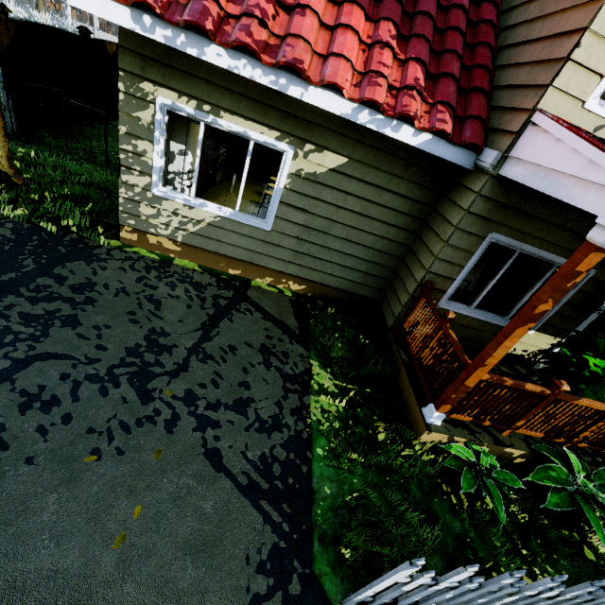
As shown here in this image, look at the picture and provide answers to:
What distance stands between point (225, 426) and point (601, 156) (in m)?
4.47

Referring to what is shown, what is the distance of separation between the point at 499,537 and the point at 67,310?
5.91 meters

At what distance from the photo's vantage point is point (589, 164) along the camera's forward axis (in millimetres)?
2764

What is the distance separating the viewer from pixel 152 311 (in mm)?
4359

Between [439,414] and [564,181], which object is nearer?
[564,181]

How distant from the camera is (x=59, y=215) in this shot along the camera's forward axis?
18.0ft

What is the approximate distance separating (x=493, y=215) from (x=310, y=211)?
271 centimetres

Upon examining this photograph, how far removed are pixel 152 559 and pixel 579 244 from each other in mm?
6399

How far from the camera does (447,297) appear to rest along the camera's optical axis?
16.6 feet

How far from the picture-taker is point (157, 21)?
3.39 m

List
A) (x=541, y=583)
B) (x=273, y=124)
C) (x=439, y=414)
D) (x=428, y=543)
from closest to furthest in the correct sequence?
(x=541, y=583) → (x=428, y=543) → (x=439, y=414) → (x=273, y=124)

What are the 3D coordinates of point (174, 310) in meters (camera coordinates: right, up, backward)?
(-1.91, -0.12, -4.51)

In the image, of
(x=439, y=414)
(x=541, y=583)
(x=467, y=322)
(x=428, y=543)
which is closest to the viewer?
(x=541, y=583)

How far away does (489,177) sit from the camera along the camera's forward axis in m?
3.97

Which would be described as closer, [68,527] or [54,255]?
[68,527]

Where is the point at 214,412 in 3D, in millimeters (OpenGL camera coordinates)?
(-1016, -1266, -3479)

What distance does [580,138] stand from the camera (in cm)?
289

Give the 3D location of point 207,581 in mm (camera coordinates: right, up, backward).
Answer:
(-756, -2224, -2408)

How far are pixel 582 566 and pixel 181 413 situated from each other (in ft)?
16.4

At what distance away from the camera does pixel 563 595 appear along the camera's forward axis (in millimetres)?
2371

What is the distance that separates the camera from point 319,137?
14.7 ft

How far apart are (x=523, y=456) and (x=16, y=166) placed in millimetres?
9852

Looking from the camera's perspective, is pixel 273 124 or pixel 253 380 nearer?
pixel 253 380
